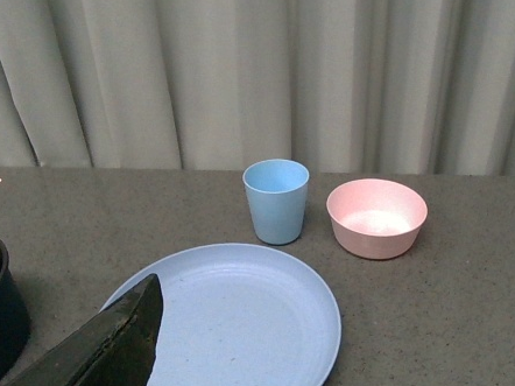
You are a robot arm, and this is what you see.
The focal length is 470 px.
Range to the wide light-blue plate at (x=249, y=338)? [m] roughly 0.430 m
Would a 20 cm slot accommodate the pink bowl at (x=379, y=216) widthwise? yes
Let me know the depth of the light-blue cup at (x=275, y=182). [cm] roughly 57.8 cm
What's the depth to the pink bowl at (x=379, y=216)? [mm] roughly 603 mm
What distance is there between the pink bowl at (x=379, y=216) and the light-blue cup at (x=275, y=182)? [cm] roughly 14.2 cm
